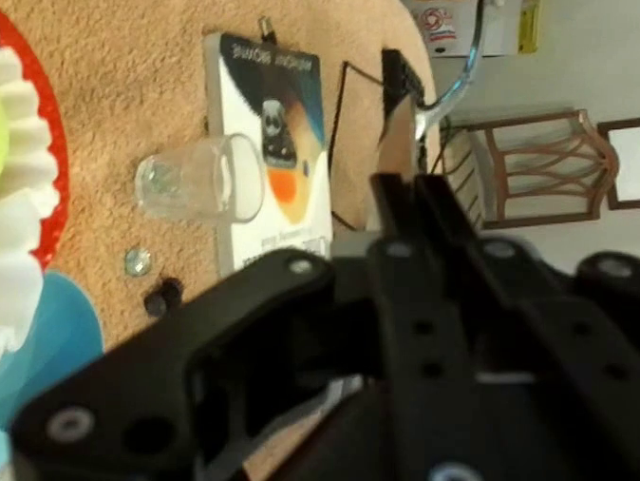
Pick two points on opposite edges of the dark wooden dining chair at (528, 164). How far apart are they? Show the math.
Actual span ≈ 42.0 cm
Endpoints: (524, 117), (535, 225)
Span in pixels = sqrt((535 - 524)^2 + (225 - 117)^2) = 109 px
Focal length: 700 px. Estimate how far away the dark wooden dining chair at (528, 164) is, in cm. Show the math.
Depth = focal length * actual span / span in pixels = 700 * 42.0 / 109 = 269.7 cm
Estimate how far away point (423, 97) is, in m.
0.934
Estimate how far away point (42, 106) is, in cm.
28.2
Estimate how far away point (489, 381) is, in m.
0.097
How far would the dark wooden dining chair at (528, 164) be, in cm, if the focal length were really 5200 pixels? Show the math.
Depth = focal length * actual span / span in pixels = 5200 * 42.0 / 109 = 2003.7 cm
